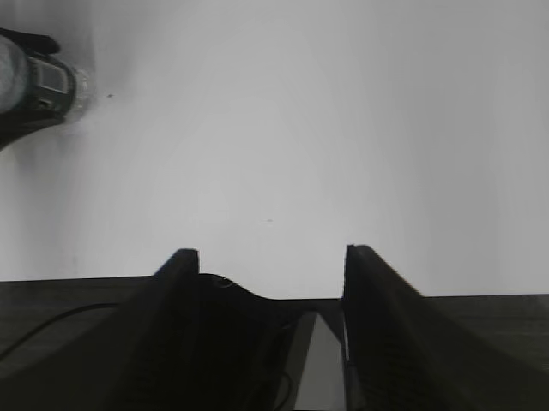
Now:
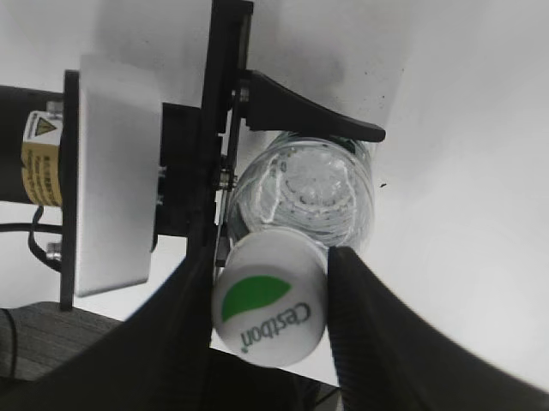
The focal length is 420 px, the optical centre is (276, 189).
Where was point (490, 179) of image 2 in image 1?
[186, 54]
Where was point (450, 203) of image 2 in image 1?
[171, 80]
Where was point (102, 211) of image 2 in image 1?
out of view
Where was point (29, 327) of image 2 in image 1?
out of view
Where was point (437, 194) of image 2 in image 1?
[161, 77]
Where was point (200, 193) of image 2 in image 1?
out of view
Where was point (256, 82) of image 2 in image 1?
out of view
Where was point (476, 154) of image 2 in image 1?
[172, 41]
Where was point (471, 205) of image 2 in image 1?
[183, 76]
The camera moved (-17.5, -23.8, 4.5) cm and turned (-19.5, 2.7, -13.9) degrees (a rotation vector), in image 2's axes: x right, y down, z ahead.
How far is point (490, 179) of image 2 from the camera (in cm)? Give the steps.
Same point in image 1: (186, 54)
Lens distortion: small
With the camera's turn undone = (186, 54) rotated by (19.5, -2.7, 13.9) degrees = (207, -159)
Parallax in y = -159 − 179 = -338 px
Pixels from centre = -159 − 189 = -348 px
Depth = (focal length × move down − pixels from centre × move ahead) ÷ parallax = (420 × (-23.8) − (-348) × 4.5) ÷ (-338) = (-9996 − (-1566)) ÷ (-338) = -8430 ÷ (-338) = 24.9 cm
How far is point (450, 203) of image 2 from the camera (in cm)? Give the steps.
Same point in image 1: (171, 80)
Lens distortion: small
With the camera's turn undone = (171, 80) rotated by (19.5, -2.7, 13.9) degrees = (183, -128)
Parallax in y = -128 − 203 = -331 px
Pixels from centre = -128 − 189 = -317 px
Depth = (focal length × move down − pixels from centre × move ahead) ÷ parallax = (420 × (-23.8) − (-317) × 4.5) ÷ (-331) = (-9996 − (-1426.5)) ÷ (-331) = -8569.5 ÷ (-331) = 25.9 cm
